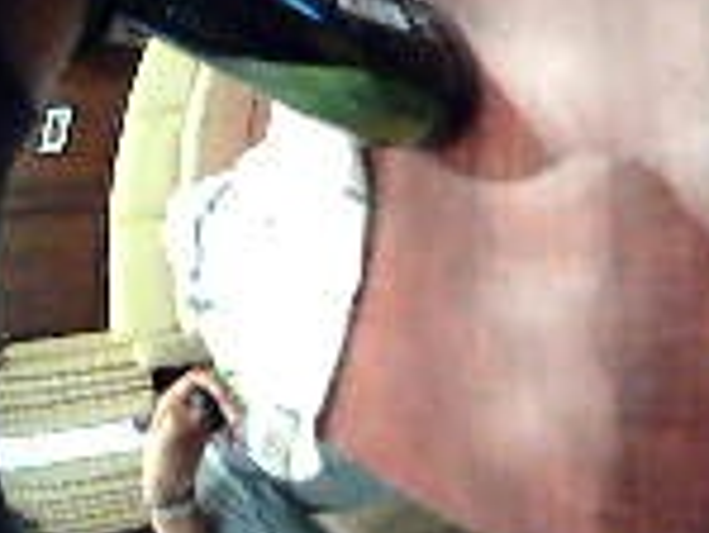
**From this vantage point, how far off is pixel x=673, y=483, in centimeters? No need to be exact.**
9

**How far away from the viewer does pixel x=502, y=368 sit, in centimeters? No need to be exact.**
16

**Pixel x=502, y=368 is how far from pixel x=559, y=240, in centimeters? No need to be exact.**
6

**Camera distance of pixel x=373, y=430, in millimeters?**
249

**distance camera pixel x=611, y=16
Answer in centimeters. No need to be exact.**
11

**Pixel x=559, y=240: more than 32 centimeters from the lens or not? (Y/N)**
N

